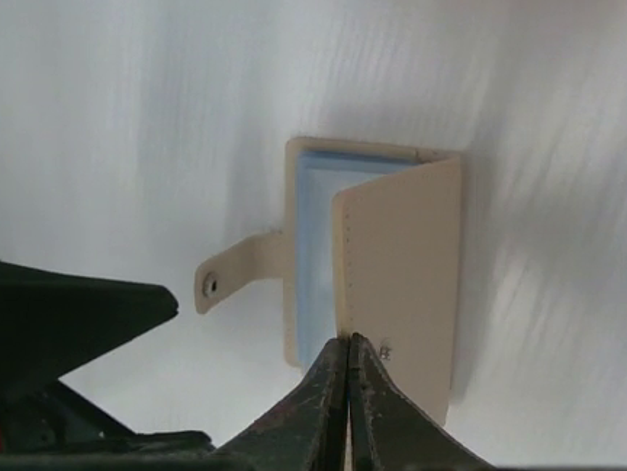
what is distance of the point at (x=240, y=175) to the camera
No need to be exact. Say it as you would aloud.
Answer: Two hundred sixty-two millimetres.
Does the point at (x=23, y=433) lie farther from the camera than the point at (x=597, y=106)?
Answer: Yes.
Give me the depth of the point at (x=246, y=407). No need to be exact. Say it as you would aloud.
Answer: Two hundred ninety-one millimetres.
